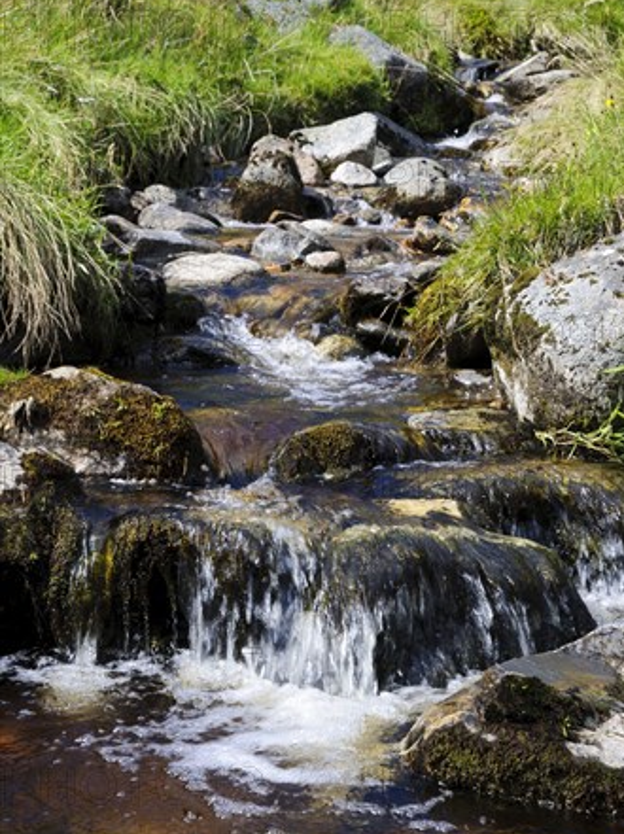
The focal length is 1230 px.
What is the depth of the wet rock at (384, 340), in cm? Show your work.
Edge pixels: (354, 328), (406, 347)
Real size ~ 32.5 cm
Apparent size = sqrt((406 - 354)**2 + (347 - 328)**2) = 55 px
Depth = focal length * real size / apparent size = 1230 * 32.5 / 55 = 726.8 cm
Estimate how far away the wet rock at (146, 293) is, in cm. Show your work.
Edge pixels: (143, 266), (143, 325)
Real size ~ 33.8 cm
Apparent size = 325 - 266 = 59 px
Depth = focal length * real size / apparent size = 1230 * 33.8 / 59 = 704.6 cm
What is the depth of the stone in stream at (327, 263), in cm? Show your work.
Edge pixels: (303, 261), (345, 261)
Real size ~ 28.4 cm
Apparent size = 345 - 303 = 42 px
Depth = focal length * real size / apparent size = 1230 * 28.4 / 42 = 831.7 cm
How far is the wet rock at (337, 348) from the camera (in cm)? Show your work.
Edge pixels: (316, 350), (360, 343)
Real size ~ 25.4 cm
Apparent size = sqrt((360 - 316)**2 + (350 - 343)**2) = 45 px
Depth = focal length * real size / apparent size = 1230 * 25.4 / 45 = 694.3 cm
